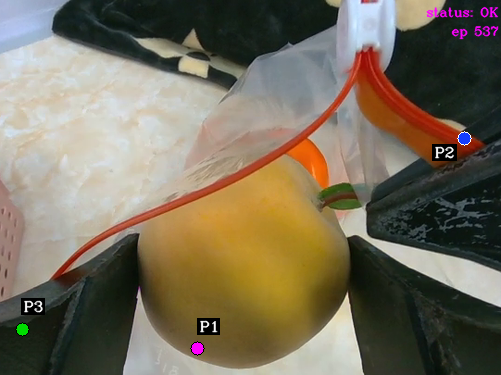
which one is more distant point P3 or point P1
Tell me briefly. point P1
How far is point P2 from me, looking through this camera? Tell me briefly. About 0.084 meters from the camera.
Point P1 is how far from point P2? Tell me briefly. 0.094 meters
